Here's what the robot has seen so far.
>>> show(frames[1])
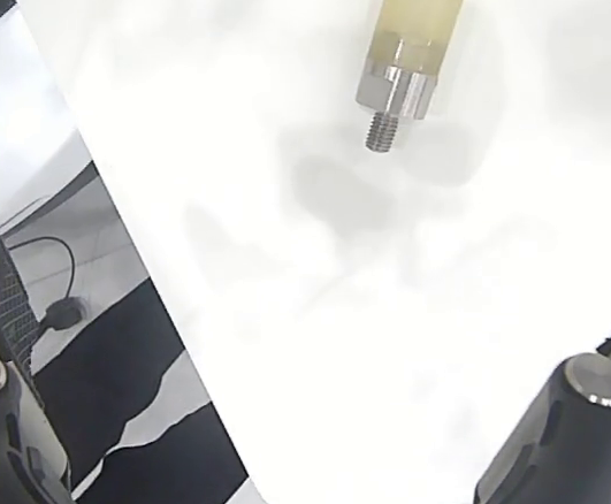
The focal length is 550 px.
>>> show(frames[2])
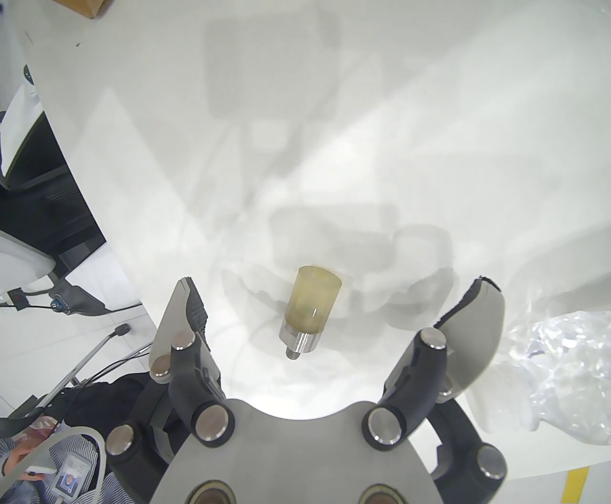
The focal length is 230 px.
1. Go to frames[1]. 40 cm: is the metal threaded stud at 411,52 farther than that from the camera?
No
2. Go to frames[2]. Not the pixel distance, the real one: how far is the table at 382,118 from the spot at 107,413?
75.7 cm
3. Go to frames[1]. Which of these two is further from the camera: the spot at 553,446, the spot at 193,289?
The spot at 193,289
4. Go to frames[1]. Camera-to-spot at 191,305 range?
25.8 cm
